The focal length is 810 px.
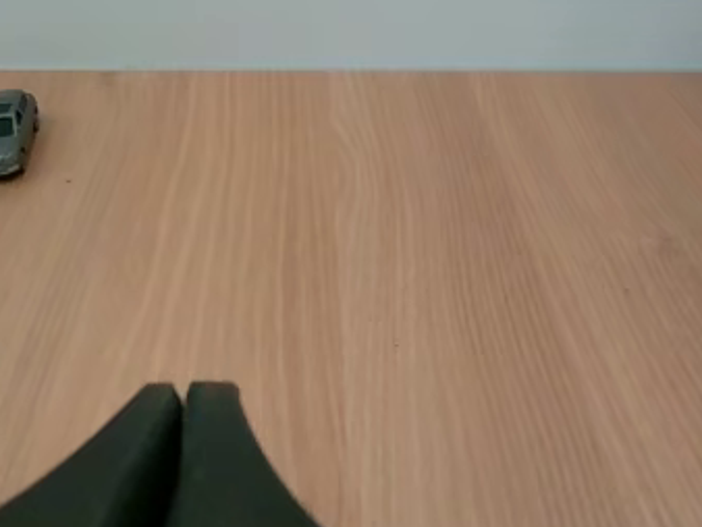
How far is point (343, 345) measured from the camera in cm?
30.7

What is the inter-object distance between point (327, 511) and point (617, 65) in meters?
0.36

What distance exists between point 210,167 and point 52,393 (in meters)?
0.15

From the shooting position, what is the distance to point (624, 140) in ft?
1.42

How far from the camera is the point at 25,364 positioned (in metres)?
0.29

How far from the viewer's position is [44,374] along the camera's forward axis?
286 millimetres

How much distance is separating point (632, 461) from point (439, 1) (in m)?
0.29

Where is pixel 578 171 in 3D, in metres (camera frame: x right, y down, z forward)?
(0.111, -0.046, 0.407)

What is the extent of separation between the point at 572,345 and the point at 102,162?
0.24 metres

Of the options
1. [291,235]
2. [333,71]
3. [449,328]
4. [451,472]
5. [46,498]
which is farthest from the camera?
[333,71]

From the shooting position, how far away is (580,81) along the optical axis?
48.2 centimetres

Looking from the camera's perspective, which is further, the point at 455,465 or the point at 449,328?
the point at 449,328

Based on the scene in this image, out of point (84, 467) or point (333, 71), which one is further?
point (333, 71)

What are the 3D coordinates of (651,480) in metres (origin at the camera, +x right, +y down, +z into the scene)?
(0.094, 0.068, 0.269)

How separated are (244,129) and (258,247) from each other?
0.10 meters

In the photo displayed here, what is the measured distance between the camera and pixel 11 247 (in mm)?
339

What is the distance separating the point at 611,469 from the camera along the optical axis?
27.1cm

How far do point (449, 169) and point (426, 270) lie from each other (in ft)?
0.26

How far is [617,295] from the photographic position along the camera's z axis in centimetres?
33.6

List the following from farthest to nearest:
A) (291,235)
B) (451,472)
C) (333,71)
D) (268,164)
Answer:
(333,71), (268,164), (291,235), (451,472)

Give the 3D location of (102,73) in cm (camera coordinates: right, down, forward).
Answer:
(-15.0, -11.5, 46.9)

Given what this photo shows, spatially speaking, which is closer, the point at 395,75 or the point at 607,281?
the point at 607,281

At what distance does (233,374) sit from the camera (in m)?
0.29
